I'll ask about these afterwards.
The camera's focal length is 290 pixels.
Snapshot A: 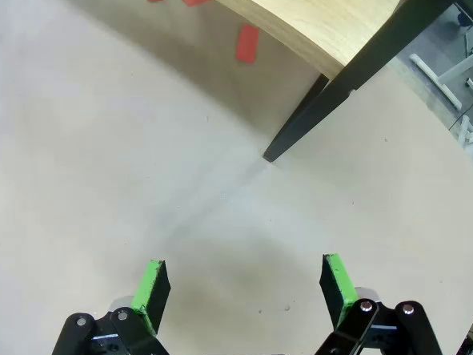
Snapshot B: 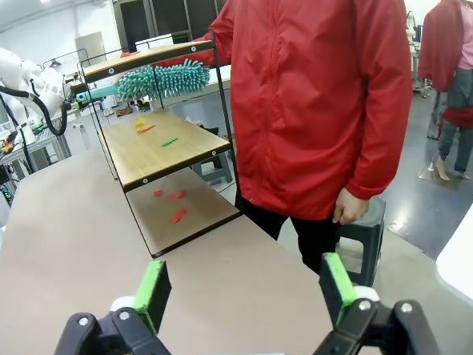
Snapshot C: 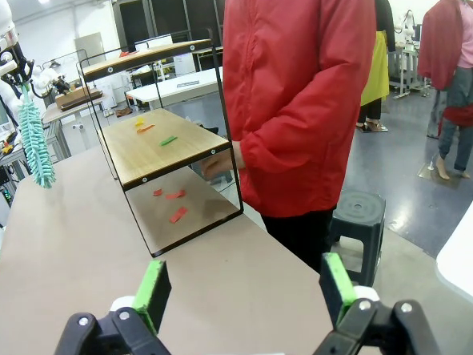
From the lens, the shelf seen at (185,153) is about 49.4 centimetres away.
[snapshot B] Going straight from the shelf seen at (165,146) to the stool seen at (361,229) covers 91.1 centimetres.
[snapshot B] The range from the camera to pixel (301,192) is 59.9 centimetres.
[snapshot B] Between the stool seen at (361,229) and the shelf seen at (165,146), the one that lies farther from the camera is the stool.
